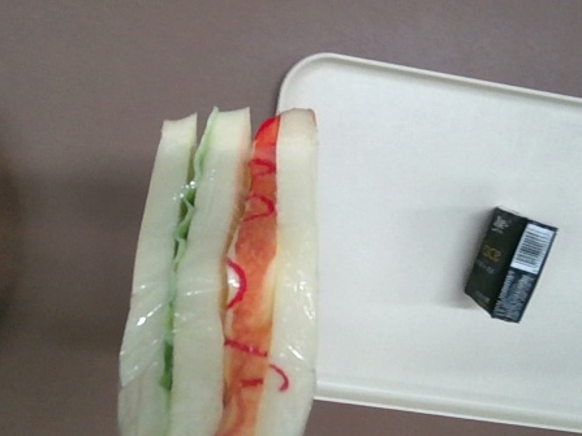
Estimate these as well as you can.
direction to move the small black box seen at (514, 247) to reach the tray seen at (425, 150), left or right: left
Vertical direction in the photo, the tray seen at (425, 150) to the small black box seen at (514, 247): down.
